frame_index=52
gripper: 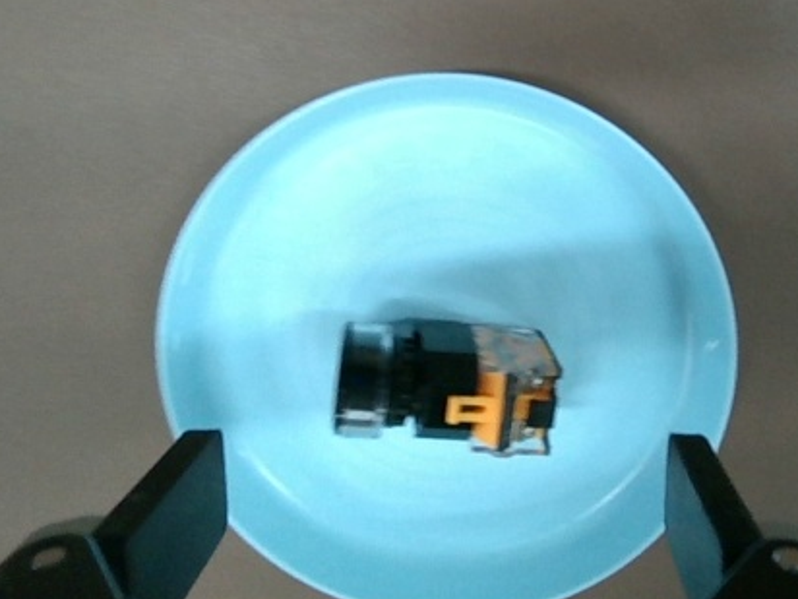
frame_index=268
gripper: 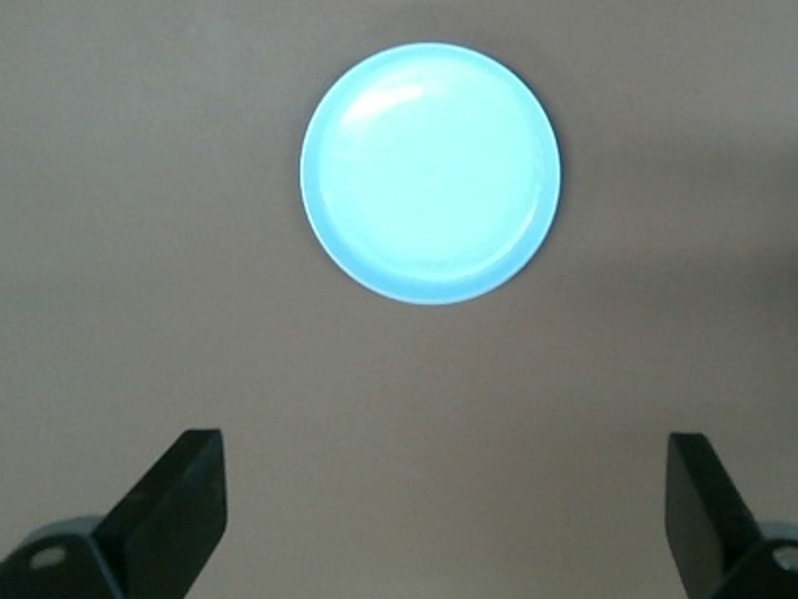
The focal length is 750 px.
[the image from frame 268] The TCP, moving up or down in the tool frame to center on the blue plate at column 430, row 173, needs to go 4.1 cm up.
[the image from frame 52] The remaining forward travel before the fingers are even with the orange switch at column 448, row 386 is 5.7 cm.
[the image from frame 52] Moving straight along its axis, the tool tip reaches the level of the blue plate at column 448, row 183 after 8.4 cm.
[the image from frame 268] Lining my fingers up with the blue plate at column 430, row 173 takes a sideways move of 3.5 cm to the left.
